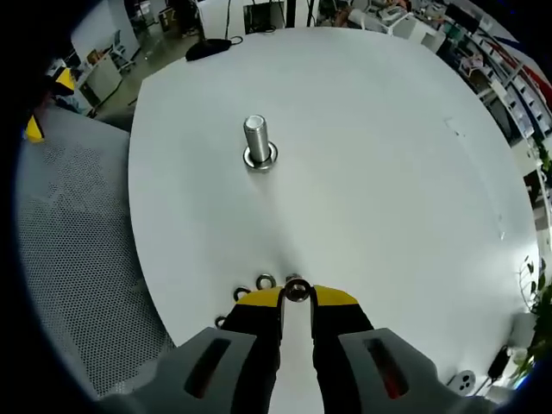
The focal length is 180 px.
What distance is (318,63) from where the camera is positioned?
0.883 ft

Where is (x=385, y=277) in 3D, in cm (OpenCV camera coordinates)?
(10.5, 7.8, 17.0)

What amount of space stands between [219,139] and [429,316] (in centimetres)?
36.3

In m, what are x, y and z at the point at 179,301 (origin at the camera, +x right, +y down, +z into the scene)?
(-0.121, 0.104, 0.153)

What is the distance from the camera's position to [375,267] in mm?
173

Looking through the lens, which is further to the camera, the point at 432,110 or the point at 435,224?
the point at 432,110

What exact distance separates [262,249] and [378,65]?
45.0 centimetres

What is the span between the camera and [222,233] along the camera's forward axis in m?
0.177

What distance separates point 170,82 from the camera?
0.253m

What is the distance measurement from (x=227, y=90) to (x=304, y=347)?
36.1cm

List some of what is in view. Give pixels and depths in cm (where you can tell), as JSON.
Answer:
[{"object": "white tabletop", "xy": [388, 164], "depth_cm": 20.9}, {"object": "small metal washer", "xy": [297, 291], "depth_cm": 12.1}, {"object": "stud", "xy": [256, 138], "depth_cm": 14.7}, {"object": "mesh chair", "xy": [69, 233]}]

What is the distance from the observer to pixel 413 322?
154mm

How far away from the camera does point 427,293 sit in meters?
0.164

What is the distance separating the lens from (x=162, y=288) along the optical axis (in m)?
0.155

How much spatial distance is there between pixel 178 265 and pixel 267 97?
0.823 feet

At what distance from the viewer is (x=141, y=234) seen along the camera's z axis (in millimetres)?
170

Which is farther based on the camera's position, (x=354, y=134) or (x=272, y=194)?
(x=354, y=134)

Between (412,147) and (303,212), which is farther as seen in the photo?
(412,147)
